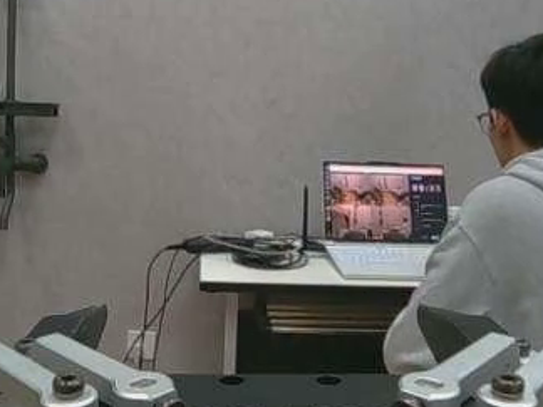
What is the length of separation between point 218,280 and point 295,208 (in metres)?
0.565

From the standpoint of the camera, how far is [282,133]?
1.991m

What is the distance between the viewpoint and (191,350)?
6.640 ft

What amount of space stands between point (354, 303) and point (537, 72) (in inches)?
28.45

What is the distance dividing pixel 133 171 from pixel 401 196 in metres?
0.789

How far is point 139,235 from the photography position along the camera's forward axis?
1.992 meters

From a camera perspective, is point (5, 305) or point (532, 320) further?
point (5, 305)

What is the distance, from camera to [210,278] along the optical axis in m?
1.511

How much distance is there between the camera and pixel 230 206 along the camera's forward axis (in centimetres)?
200.8

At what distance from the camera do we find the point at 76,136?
1.928 meters

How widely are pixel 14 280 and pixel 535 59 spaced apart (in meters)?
1.577

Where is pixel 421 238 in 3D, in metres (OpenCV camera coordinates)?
(0.410, 0.095, 1.838)

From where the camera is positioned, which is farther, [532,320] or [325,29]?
[325,29]

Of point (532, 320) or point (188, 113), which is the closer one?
point (532, 320)

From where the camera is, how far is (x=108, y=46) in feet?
6.227

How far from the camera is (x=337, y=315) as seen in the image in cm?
158.7

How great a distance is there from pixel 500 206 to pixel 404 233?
2.699 feet

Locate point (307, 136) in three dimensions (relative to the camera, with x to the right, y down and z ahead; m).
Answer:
(0.108, -0.206, 2.001)

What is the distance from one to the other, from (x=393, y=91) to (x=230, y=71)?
0.499 meters

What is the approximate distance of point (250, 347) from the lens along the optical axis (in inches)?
73.12

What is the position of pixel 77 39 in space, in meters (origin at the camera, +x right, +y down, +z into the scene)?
(-0.573, -0.487, 1.885)
